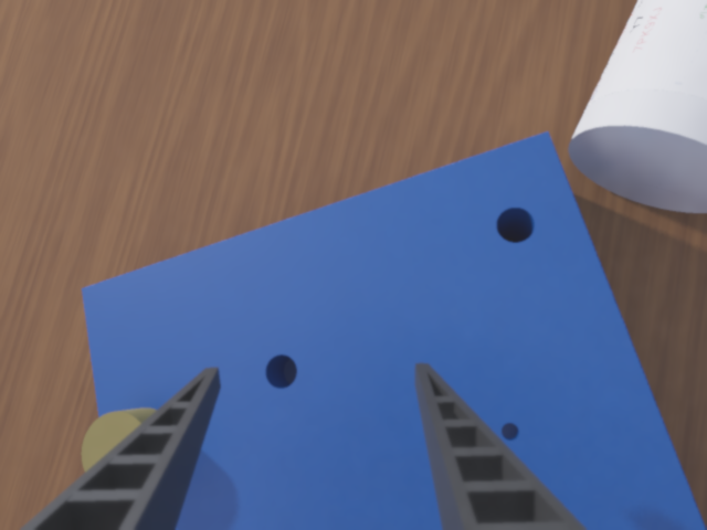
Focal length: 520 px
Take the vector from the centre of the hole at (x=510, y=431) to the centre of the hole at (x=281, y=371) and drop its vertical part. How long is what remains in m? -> 0.09 m
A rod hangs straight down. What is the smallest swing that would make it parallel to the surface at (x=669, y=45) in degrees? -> 61°
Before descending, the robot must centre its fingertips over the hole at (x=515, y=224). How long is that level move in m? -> 0.09 m
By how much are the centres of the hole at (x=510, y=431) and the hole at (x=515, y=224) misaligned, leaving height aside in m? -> 0.08 m
